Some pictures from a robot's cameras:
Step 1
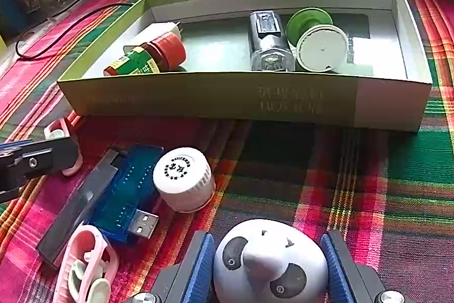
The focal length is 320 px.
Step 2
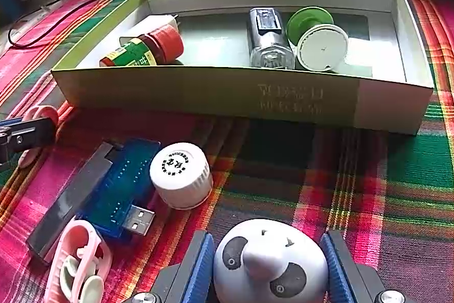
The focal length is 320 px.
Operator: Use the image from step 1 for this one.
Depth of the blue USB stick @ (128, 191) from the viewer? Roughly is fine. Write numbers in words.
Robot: fifteen centimetres
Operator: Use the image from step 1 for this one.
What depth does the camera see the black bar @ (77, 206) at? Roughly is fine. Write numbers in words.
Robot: fifteen centimetres
